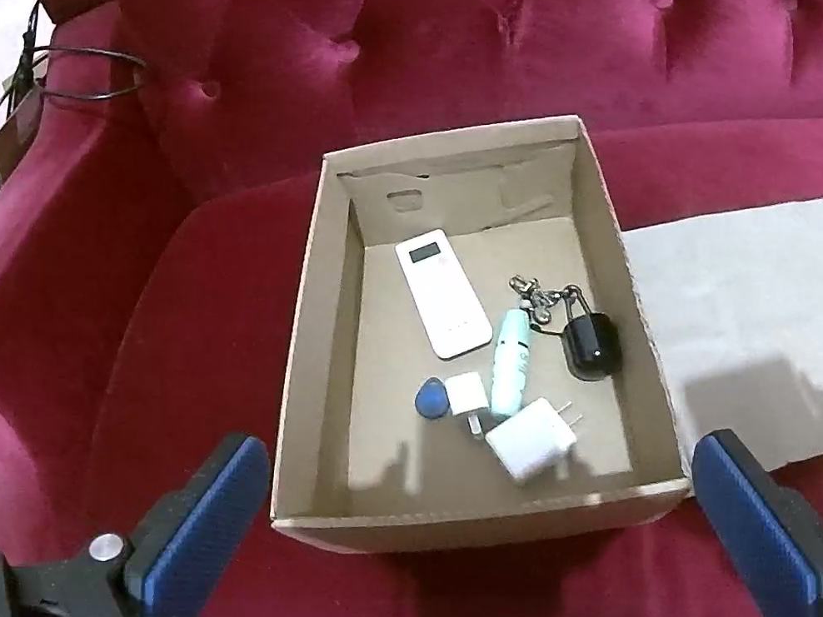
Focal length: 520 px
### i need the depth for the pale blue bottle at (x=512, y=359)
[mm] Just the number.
369

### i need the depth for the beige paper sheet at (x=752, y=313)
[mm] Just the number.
387

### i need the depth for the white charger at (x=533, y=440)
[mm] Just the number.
330

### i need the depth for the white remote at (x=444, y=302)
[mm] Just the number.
411

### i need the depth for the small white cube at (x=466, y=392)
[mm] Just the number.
357

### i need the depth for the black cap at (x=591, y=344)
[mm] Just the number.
359

